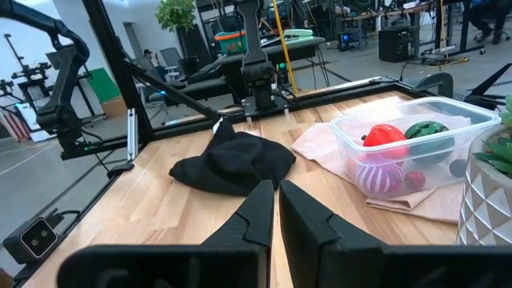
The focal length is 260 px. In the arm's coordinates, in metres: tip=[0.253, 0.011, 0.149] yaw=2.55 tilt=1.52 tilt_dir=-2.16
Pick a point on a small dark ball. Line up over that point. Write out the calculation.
Small dark ball: pixel (458, 166)
Where the gripper would land: below the image
Offset right in the image: about 0.205 m
Offset up in the image: about 0.174 m
Image right, in the arm's axes = (cos(yaw), sin(yaw)) = (cos(2.55), sin(2.55)) = (-0.830, 0.558)
Image up, in the arm's axes = (-sin(yaw), cos(yaw)) = (-0.558, -0.830)
Move = offset right * image right + offset up * image up = 0.205 * (-0.830, 0.558) + 0.174 * (-0.558, -0.830) = (-0.267, -0.030) m
Target = tip + move = (0.253, 0.011) + (-0.267, -0.030) = (-0.014, -0.019) m
Distance to move = sqrt((-0.267)^2 + (-0.030)^2) = 0.269 m
Already lined up (within 0.02 m)? 0.269 >= 0.02, so no
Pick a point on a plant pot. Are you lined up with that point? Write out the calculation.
Plant pot: pixel (486, 208)
Where the gripper would land: below the image
Offset right in the image: about 0.126 m
Offset up in the image: about 0.044 m
Image right, in the arm's axes = (cos(yaw), sin(yaw)) = (cos(2.55), sin(2.55)) = (-0.830, 0.558)
Image up, in the arm's axes = (-sin(yaw), cos(yaw)) = (-0.558, -0.830)
Move = offset right * image right + offset up * image up = 0.126 * (-0.830, 0.558) + 0.044 * (-0.558, -0.830) = (-0.129, 0.034) m
Target = tip + move = (0.253, 0.011) + (-0.129, 0.034) = (0.124, 0.045) m
Distance to move = sqrt((-0.129)^2 + 0.034^2) = 0.133 m
Lined up (within 0.02 m)? 0.133 >= 0.02, so no
